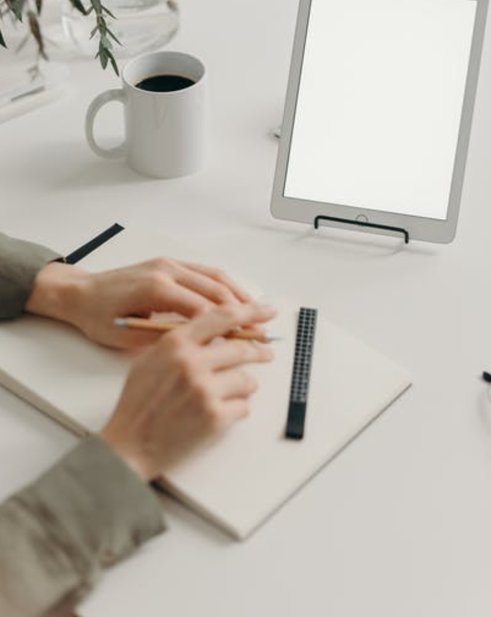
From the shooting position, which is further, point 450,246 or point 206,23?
point 206,23

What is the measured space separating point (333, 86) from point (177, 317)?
1.11 ft

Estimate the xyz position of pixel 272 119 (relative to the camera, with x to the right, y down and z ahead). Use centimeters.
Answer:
(4, -25, 130)

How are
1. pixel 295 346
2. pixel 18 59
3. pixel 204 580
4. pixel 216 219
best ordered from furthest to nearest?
pixel 18 59, pixel 216 219, pixel 295 346, pixel 204 580

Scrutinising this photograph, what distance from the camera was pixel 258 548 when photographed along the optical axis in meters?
0.83

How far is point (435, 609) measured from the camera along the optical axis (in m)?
0.81

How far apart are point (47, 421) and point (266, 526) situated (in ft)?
0.78

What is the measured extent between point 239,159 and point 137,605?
63 centimetres

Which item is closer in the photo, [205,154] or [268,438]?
[268,438]

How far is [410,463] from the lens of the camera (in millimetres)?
907

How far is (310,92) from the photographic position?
1.12 metres

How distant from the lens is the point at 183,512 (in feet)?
2.82

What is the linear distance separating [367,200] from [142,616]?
543 mm

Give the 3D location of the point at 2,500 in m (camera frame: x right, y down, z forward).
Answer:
(-0.21, 0.16, 0.84)

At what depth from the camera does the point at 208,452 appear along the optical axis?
0.88 meters

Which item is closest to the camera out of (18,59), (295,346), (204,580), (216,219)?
(204,580)

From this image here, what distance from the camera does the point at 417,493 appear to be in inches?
34.7

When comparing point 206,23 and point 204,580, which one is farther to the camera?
point 206,23

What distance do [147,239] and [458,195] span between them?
353 mm

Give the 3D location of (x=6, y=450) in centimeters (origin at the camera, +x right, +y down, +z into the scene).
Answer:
(-22, 13, 91)

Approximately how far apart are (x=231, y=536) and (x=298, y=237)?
1.35 feet

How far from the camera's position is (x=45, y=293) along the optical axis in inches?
39.2

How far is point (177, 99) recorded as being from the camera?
1.14 metres
